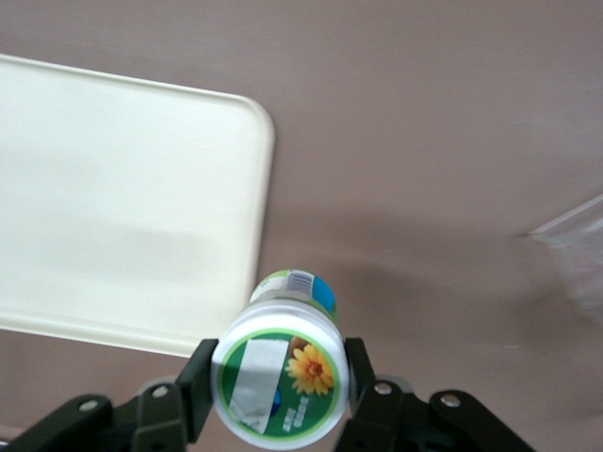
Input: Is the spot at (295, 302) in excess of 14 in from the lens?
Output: No.
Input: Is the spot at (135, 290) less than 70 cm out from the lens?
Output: Yes.
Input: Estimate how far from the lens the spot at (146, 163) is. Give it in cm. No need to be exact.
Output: 34 cm.
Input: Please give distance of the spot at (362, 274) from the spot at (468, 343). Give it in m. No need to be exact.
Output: 0.14 m.
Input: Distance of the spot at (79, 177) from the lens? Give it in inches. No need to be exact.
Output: 14 in.
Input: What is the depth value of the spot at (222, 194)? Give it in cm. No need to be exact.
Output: 35 cm.
